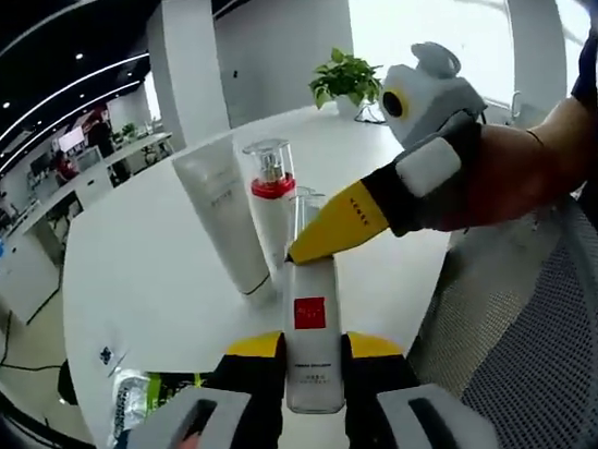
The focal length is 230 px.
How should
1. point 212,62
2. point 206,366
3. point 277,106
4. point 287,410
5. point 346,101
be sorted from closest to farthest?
1. point 287,410
2. point 206,366
3. point 346,101
4. point 212,62
5. point 277,106

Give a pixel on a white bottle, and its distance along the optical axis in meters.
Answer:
[312, 323], 0.101 meters

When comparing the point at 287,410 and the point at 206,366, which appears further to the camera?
the point at 206,366

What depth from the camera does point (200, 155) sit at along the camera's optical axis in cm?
15.8

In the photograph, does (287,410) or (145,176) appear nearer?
(287,410)

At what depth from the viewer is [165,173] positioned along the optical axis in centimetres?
76.3

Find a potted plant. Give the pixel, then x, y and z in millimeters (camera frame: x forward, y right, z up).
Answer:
(342, 77), at (933, 203, 707)

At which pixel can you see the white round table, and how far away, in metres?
(155, 279), 0.312 metres

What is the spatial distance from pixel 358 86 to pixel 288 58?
2039 millimetres

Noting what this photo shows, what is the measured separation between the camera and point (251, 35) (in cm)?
234.7

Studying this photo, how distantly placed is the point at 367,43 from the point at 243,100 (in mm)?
2003

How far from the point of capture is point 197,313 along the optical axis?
0.256m

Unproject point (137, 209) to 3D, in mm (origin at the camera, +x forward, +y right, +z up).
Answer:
(543, -464, 44)

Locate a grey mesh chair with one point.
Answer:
(515, 334)

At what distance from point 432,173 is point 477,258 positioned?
0.719ft

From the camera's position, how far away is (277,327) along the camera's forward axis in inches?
9.16

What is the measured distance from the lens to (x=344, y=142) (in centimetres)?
72.5

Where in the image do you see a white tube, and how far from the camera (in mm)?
(217, 214), 179 mm

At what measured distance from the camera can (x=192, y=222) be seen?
0.434 metres

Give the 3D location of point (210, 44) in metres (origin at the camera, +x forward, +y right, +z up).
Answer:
(2.041, -1.116, 2.230)

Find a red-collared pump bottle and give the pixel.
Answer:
[271,186]

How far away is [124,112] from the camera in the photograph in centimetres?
345.4

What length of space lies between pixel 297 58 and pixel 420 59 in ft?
9.443
